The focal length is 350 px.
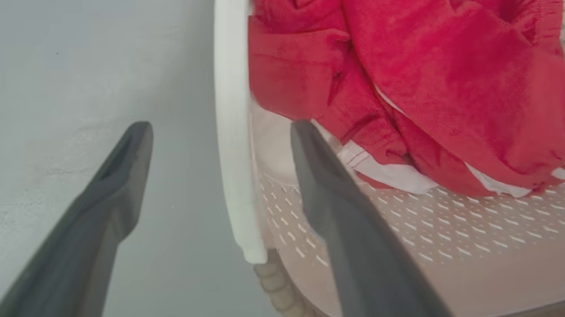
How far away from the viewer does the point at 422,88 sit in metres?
0.250

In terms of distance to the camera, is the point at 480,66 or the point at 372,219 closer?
the point at 372,219

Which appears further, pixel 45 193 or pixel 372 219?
pixel 45 193

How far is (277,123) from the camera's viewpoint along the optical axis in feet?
0.905

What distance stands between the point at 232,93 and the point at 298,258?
10.8 centimetres

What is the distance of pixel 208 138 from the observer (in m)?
0.285

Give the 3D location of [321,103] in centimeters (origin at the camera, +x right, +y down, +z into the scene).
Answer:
(2.8, -4.1, 25.8)

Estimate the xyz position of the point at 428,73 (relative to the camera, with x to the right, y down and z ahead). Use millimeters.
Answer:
(99, -59, 248)

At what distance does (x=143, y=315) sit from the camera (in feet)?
1.079

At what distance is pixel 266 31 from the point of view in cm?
25.0

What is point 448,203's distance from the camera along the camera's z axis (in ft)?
0.969

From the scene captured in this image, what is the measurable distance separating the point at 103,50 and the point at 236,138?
0.195 metres

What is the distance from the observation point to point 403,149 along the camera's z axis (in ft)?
0.915

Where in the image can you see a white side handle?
(232,77)

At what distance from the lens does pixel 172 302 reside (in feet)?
1.087

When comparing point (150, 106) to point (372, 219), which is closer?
point (372, 219)

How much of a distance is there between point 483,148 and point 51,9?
1.077 feet

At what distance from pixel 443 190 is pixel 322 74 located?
0.457ft
